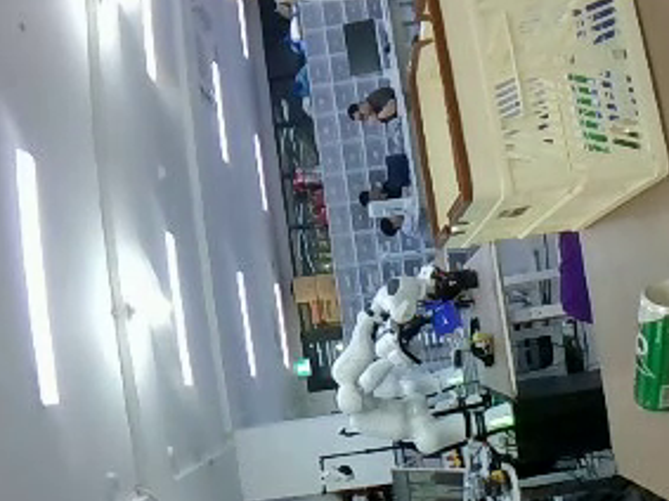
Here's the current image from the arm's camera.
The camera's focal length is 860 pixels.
Depth reading at the basket near x=549, y=95?
The basket near x=549, y=95 sits about 0.79 m away.
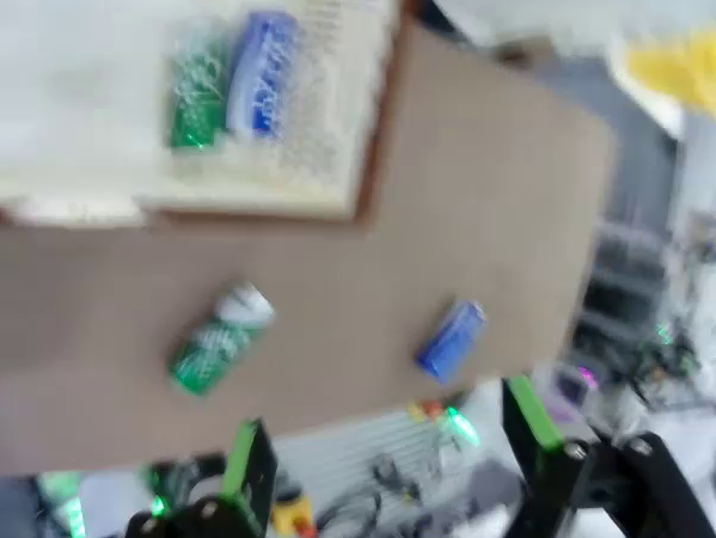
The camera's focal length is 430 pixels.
Depth reading at the blue can near x=261, y=71?
The blue can near x=261, y=71 sits about 0.37 m away.
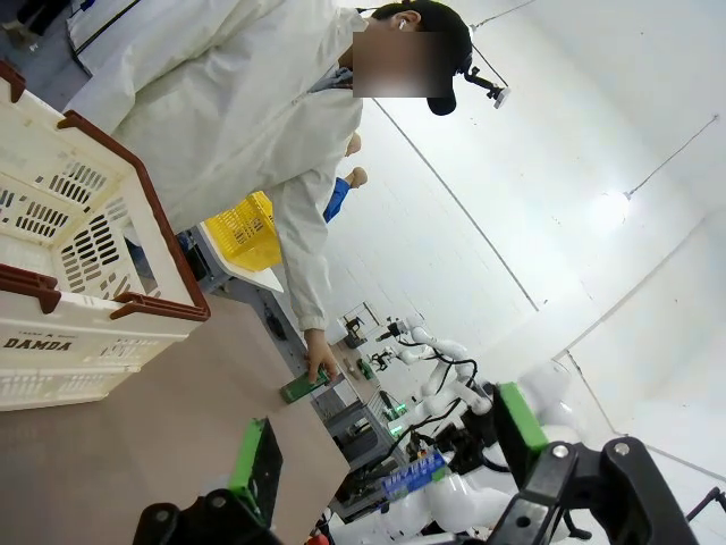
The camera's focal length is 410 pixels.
Depth reading at the basket near x=69, y=342?
The basket near x=69, y=342 sits about 0.29 m away.
